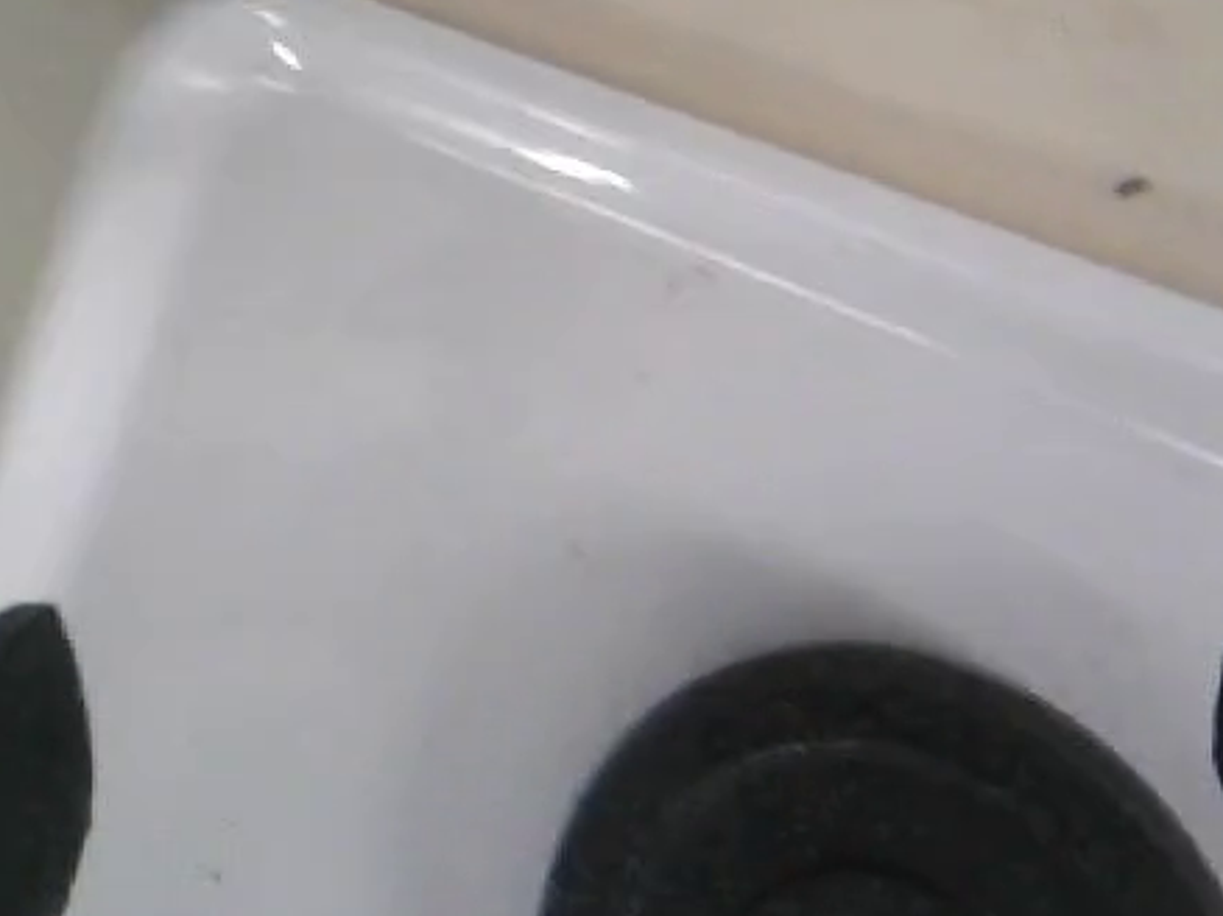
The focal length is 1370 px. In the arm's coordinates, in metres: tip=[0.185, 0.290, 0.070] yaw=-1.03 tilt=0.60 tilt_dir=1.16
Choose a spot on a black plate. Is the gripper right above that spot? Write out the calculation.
Black plate: at (897, 889)
Spot straight below the gripper: (826, 627)
Gap right in the picture ≈ 0.010 m
Gap up in the picture ≈ -0.030 m
Picture right, in the arm's axes = (cos(yaw), sin(yaw)) = (cos(-1.03), sin(-1.03)) = (0.515, -0.857)
Picture up, in the arm's axes = (-sin(yaw), cos(yaw)) = (0.857, 0.515)
Move = gap right × picture right + gap up × picture up = 0.010 × (0.515, -0.857) + (-0.030) × (0.857, 0.515) = (-0.021, -0.024) m
New position = tip + move = (0.185, 0.290) + (-0.021, -0.024) = (0.164, 0.266) m
Length of the move = √((-0.021)² + (-0.024)²) = 0.032 m
Lined up (within 0.02 m)? 0.032 ≥ 0.02, so no
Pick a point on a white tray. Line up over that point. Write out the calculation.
White tray: at (397, 428)
Spot straight below the gripper: (826, 627)
Gap right in the picture ≈ -0.071 m
Gap up in the picture ≈ 0.026 m
Picture right, in the arm's axes = (cos(yaw), sin(yaw)) = (cos(-1.03), sin(-1.03)) = (0.515, -0.857)
Picture up, in the arm's axes = (-sin(yaw), cos(yaw)) = (0.857, 0.515)
Move = gap right × picture right + gap up × picture up = -0.071 × (0.515, -0.857) + 0.026 × (0.857, 0.515) = (-0.014, 0.074) m
New position = tip + move = (0.185, 0.290) + (-0.014, 0.074) = (0.171, 0.364) m
Length of the move = √((-0.014)² + 0.074²) = 0.075 m
Already lined up (within 0.02 m)? 0.075 ≥ 0.02, so no
